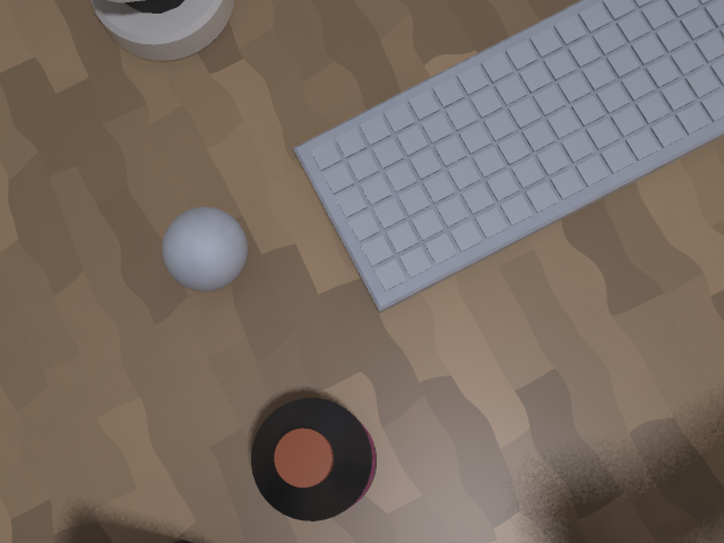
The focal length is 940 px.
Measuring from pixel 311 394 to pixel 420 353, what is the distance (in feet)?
0.26

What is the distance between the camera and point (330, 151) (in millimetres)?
647

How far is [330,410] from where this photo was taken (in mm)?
525

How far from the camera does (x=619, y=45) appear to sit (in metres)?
0.65

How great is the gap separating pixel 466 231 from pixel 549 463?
0.16m

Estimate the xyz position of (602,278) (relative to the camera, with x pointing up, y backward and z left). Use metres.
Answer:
(-0.005, -0.638, -0.161)

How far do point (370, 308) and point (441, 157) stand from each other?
0.11 m

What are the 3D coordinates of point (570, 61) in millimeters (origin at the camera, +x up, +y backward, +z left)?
(144, -652, -143)

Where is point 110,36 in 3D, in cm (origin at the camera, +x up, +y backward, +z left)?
(17.4, -69.1, 18.7)

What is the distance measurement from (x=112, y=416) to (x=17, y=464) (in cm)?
7.2

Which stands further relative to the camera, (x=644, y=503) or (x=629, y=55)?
(x=629, y=55)

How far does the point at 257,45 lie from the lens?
0.68 meters

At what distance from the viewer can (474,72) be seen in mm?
654

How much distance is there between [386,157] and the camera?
644mm

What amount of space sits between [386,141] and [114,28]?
20.8 centimetres

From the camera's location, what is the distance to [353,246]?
63.6 centimetres

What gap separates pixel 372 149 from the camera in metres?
0.65

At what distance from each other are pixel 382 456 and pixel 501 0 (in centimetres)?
33.4

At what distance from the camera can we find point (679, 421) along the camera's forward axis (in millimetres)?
617
